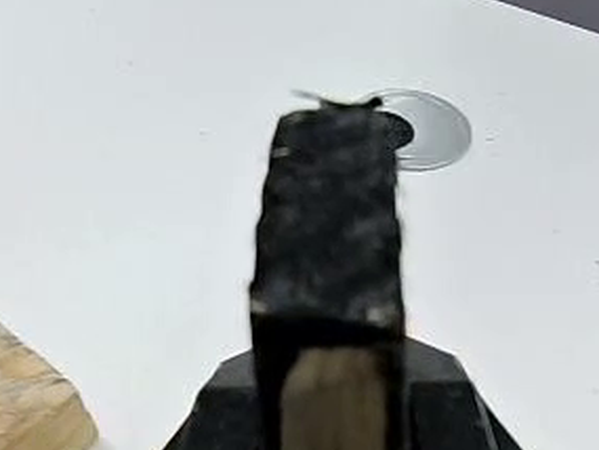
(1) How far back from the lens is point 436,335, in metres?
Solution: About 0.183 metres
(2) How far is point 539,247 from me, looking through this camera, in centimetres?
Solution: About 20.7 centimetres
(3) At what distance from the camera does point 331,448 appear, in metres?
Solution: About 0.059 metres
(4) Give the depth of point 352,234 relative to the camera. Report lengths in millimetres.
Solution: About 61 millimetres
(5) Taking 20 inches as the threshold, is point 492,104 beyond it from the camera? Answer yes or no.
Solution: No
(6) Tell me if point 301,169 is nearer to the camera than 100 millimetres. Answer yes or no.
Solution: Yes
